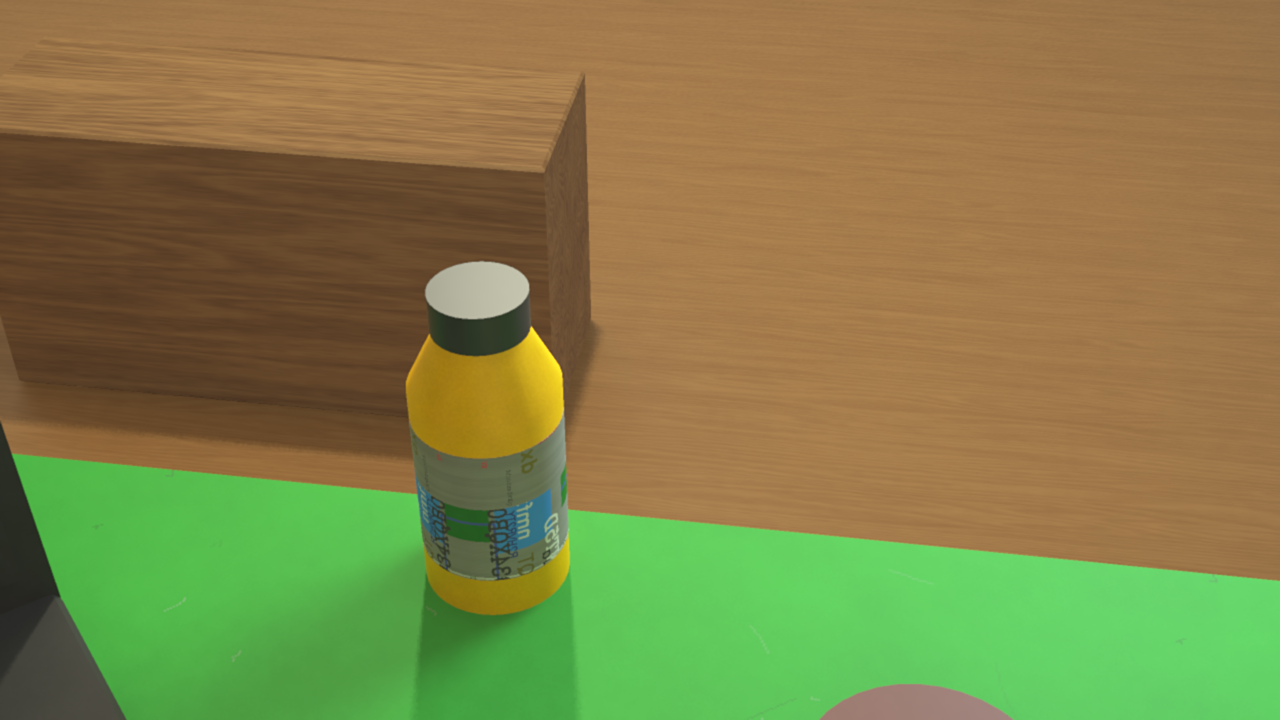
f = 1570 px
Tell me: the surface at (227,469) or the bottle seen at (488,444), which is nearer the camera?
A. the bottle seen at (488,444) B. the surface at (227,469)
A.
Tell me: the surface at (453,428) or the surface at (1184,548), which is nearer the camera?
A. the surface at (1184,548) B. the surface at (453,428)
B.
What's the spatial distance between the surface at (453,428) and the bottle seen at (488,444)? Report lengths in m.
0.01 metres
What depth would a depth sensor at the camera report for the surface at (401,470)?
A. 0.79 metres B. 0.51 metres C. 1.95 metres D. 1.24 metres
C.
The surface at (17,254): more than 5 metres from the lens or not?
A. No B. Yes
A.
